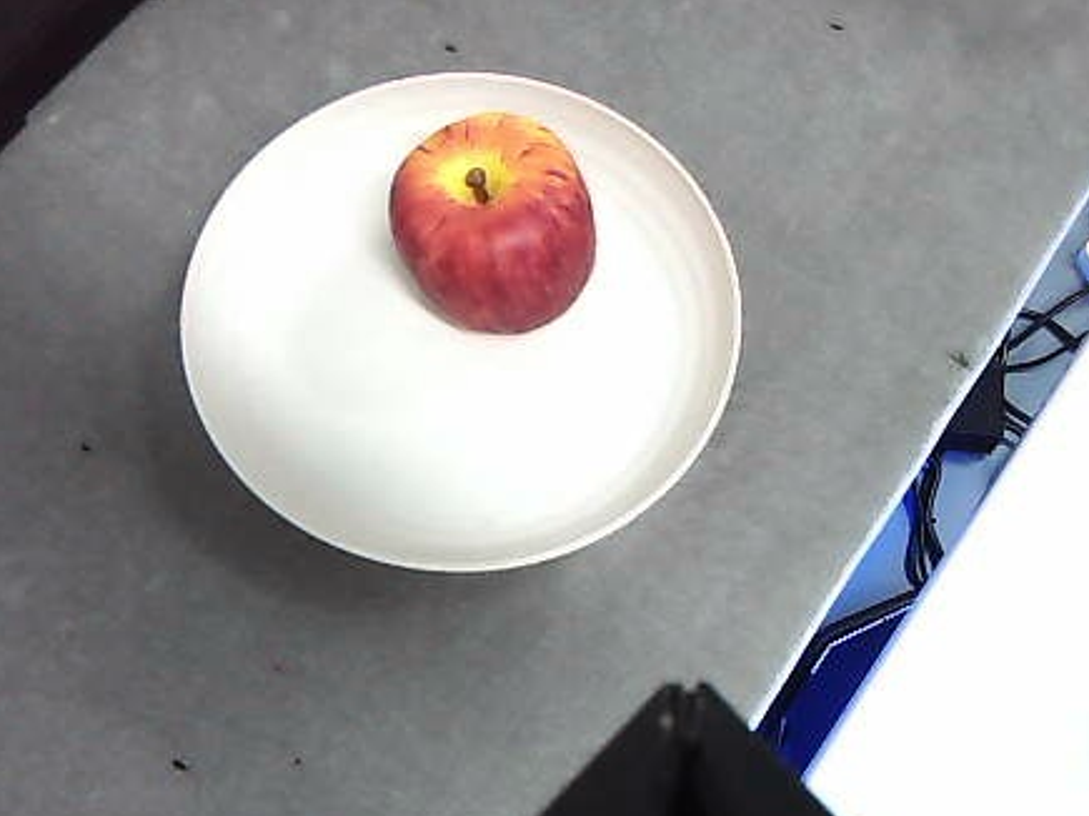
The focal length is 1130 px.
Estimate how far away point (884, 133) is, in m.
0.48
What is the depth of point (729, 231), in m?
0.46
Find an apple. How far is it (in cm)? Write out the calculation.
Position in the image: (491, 214)
Edges: (447, 126), (544, 320)
Apparent size = √((544 - 447)² + (320 - 126)²) = 217 px
True size ≈ 7.9 cm
Distance from the camera = focal length · true size / apparent size = 1130 · 7.9 / 217 = 41.1 cm
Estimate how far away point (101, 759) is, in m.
0.39
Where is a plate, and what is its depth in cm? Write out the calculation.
Position in the image: (424, 441)
Edges: (181, 321), (739, 321)
Apparent size = 739 - 181 = 558 px
True size ≈ 20.1 cm
Distance from the camera = focal length · true size / apparent size = 1130 · 20.1 / 558 = 40.7 cm
